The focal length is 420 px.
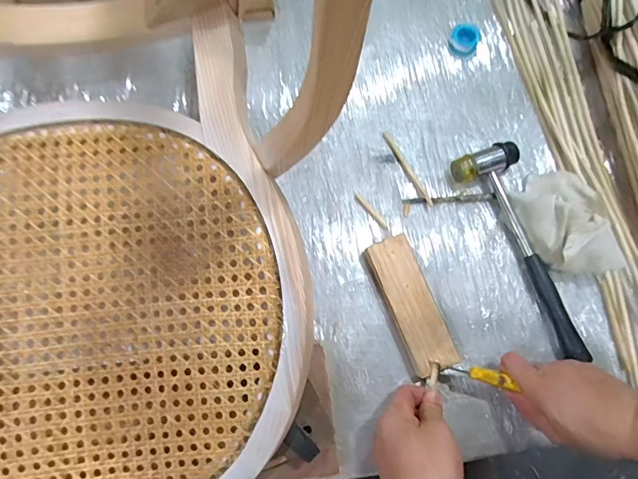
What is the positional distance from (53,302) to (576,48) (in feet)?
2.423

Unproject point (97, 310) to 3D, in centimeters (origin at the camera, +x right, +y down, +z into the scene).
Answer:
(-21.4, 6.8, 40.5)

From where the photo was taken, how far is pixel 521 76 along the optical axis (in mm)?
599

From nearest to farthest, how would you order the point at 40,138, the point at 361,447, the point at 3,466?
the point at 3,466
the point at 40,138
the point at 361,447

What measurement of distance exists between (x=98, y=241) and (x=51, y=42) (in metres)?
0.243

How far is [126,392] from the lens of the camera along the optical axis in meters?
0.399

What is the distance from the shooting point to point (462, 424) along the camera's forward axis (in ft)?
1.576

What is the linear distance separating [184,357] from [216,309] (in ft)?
0.182

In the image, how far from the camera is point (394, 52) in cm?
60.8

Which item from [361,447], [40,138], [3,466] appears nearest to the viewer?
[3,466]

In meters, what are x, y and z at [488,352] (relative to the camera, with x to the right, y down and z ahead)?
(0.200, 0.134, 0.495)

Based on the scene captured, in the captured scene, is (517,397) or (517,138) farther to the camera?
(517,138)

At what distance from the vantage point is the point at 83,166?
0.424m

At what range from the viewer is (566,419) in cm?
40.4

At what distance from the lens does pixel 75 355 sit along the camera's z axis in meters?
0.401

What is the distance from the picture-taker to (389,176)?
1.820ft

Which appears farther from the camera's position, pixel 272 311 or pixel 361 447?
pixel 361 447

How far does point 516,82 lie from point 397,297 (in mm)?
363

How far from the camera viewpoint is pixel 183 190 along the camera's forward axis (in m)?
0.417

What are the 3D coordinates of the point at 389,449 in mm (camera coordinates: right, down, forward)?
(68, 200, 401)

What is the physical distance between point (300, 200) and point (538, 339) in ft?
1.108

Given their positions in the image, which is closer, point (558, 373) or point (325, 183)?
point (558, 373)

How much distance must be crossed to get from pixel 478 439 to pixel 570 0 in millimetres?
630
